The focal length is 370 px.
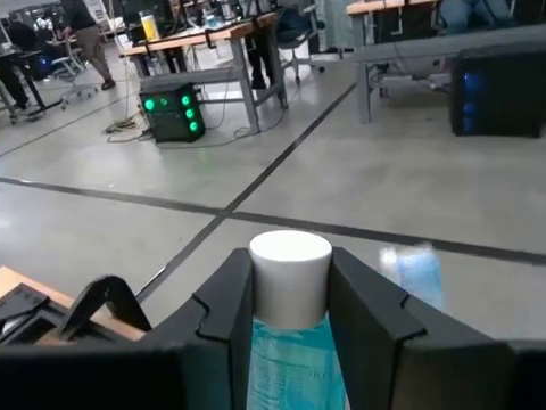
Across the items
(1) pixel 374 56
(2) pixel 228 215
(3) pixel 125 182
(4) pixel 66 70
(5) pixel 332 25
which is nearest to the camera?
(2) pixel 228 215

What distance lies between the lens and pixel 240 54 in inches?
112.08

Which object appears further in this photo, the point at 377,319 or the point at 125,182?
the point at 125,182

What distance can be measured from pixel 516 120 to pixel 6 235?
3.37 meters

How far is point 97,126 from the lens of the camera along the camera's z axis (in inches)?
171.92

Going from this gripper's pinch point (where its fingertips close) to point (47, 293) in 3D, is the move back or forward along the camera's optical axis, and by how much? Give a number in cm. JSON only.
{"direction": "forward", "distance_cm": 30.1}

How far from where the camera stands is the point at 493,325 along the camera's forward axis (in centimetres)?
123.7

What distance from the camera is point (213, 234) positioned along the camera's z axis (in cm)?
199.6

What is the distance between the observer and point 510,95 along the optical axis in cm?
214.0

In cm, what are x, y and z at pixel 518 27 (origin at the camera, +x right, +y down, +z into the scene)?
(137.9, -99.5, 211.0)

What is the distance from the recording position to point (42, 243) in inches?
89.84

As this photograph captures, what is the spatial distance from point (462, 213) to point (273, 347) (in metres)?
1.86

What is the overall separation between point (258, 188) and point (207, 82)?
1.30 metres

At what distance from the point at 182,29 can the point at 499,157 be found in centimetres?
270.0

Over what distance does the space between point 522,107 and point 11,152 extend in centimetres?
492.4

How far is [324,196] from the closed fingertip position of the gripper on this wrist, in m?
2.01

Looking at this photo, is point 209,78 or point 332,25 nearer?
point 209,78

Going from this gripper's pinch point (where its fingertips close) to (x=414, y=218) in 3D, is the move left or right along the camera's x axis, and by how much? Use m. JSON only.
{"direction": "right", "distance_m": 0.665}

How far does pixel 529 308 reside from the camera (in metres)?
1.27

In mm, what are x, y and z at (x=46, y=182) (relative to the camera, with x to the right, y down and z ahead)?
(-1995, -194, 3138)

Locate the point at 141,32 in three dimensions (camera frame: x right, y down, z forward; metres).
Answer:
(-1.185, -1.553, 3.247)

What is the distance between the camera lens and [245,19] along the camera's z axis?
116.76 inches

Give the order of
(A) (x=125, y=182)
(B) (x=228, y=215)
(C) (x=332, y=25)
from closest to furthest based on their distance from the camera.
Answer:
(B) (x=228, y=215), (A) (x=125, y=182), (C) (x=332, y=25)

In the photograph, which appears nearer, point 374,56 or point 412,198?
point 412,198

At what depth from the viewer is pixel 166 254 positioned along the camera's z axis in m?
1.93

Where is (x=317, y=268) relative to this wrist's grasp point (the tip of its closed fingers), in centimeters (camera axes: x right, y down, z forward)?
(0.5, -0.2, -1.6)

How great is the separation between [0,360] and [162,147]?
3.48 m
